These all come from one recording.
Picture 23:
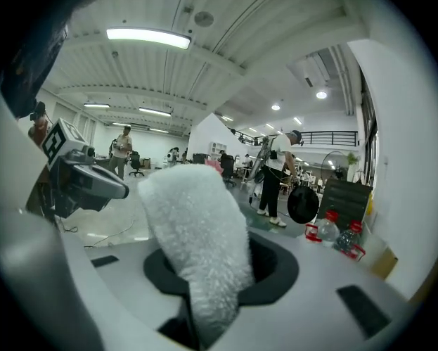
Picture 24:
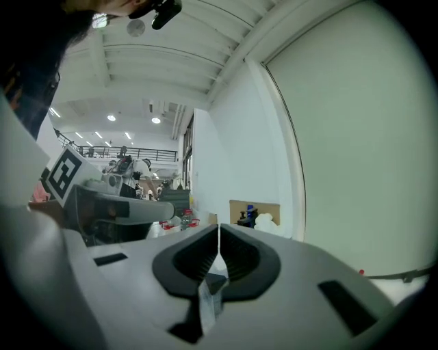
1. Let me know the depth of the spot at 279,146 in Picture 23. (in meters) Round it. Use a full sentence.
The camera depth at the spot at 279,146 in Picture 23 is 1.4 m.
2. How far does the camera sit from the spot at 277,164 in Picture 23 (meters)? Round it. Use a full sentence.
The spot at 277,164 in Picture 23 appears at a camera distance of 1.5 m.
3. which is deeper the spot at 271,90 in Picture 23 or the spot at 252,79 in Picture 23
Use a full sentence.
Given the spot at 271,90 in Picture 23 and the spot at 252,79 in Picture 23, the farther one from the lens is the spot at 271,90 in Picture 23.
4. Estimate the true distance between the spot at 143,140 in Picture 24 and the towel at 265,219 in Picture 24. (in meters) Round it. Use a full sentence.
Between the spot at 143,140 in Picture 24 and the towel at 265,219 in Picture 24, the distance is 7.5 m.
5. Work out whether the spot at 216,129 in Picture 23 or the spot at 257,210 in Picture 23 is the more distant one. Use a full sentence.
When the spot at 216,129 in Picture 23 and the spot at 257,210 in Picture 23 are compared by camera distance, the farther is the spot at 216,129 in Picture 23.
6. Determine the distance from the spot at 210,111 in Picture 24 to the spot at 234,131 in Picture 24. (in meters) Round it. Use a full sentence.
The Euclidean distance from the spot at 210,111 in Picture 24 to the spot at 234,131 in Picture 24 measures 1.1 m.
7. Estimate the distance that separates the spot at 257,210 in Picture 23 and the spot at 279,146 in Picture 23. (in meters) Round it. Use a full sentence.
The vector from the spot at 257,210 in Picture 23 to the spot at 279,146 in Picture 23 has a length of 1.1 m.
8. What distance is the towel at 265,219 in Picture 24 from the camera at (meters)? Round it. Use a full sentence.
From where the picture was taken, the towel at 265,219 in Picture 24 is about 0.6 m away.
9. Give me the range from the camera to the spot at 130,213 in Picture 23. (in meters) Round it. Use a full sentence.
Looking through the camera, the spot at 130,213 in Picture 23 is about 1.5 m away.
